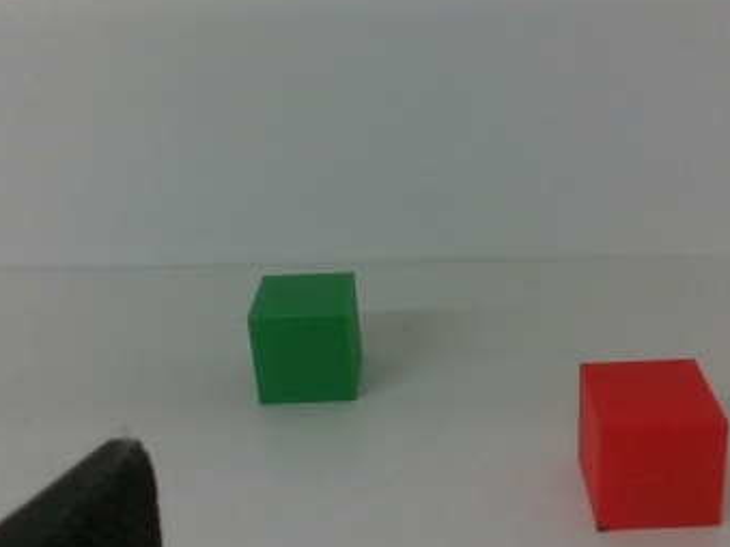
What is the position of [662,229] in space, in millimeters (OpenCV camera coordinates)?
(195, -29, 632)

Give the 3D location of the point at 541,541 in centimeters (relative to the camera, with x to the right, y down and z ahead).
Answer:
(7.2, 10.9, 39.6)

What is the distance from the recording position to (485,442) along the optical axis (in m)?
0.459

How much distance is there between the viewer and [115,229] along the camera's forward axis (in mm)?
666

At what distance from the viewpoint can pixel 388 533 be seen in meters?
0.405

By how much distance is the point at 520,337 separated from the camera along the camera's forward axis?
545 millimetres

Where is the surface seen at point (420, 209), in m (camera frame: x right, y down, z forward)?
(0.037, -0.042, 0.641)

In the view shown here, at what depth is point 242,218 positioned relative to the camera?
0.657 m

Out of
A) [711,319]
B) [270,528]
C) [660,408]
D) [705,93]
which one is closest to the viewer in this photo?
[660,408]

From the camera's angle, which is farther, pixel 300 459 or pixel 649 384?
pixel 300 459

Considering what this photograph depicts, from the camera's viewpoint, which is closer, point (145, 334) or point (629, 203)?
point (145, 334)

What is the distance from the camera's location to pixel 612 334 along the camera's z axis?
54.4 cm

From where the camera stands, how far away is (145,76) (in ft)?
2.033

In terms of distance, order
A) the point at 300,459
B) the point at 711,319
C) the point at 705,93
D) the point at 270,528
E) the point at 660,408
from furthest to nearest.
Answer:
the point at 705,93 → the point at 711,319 → the point at 300,459 → the point at 270,528 → the point at 660,408

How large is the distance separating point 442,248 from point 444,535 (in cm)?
27.9

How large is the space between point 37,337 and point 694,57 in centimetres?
42.1

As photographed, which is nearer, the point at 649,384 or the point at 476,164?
the point at 649,384

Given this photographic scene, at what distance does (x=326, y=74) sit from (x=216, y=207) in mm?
120

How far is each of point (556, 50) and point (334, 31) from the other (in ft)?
0.446

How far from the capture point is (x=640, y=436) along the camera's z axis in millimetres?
374

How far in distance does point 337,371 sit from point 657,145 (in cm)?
26.5

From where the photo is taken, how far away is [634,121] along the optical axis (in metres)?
0.603

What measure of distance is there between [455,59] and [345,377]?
0.221m
